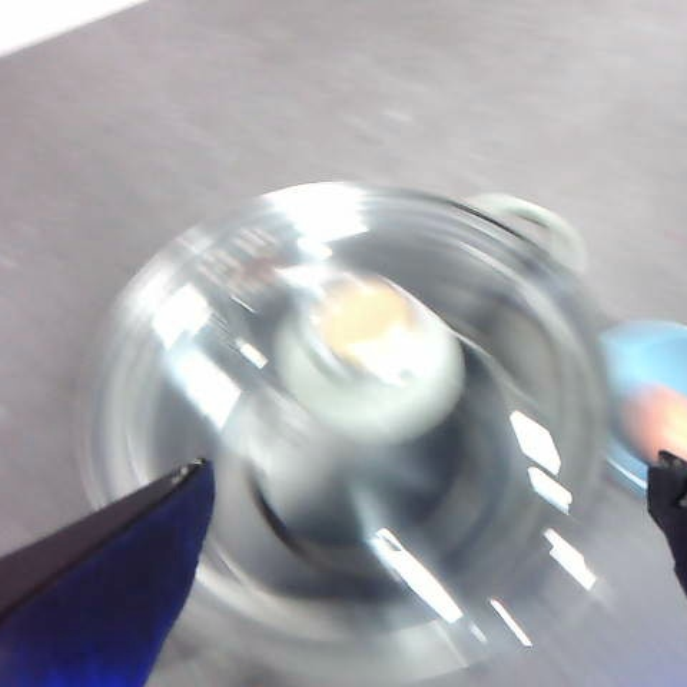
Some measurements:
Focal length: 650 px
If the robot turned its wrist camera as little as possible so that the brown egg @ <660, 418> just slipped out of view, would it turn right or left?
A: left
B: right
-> A
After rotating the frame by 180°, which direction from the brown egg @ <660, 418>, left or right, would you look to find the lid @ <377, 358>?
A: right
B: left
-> A
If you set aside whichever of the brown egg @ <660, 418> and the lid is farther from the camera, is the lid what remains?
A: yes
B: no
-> A
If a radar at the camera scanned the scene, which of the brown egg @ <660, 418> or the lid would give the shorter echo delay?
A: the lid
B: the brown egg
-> A
